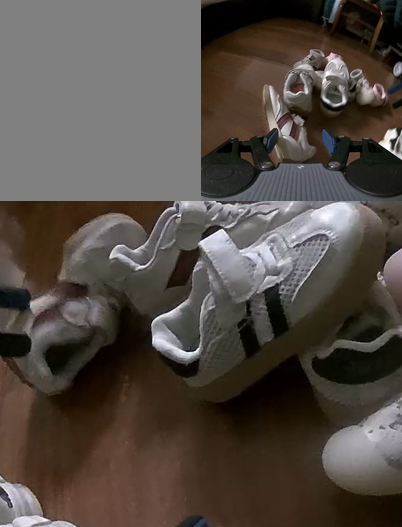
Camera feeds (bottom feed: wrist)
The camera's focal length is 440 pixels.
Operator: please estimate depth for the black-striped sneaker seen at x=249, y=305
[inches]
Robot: 9.6in.
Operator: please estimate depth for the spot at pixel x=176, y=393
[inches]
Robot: 13.2in.
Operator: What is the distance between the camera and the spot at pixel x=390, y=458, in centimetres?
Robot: 18.8cm.
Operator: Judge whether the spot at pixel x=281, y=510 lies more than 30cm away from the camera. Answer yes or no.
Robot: No.
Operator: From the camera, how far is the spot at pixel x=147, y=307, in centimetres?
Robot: 33.2cm.
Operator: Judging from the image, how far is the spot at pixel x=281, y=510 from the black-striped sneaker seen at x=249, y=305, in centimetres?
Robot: 12.5cm.
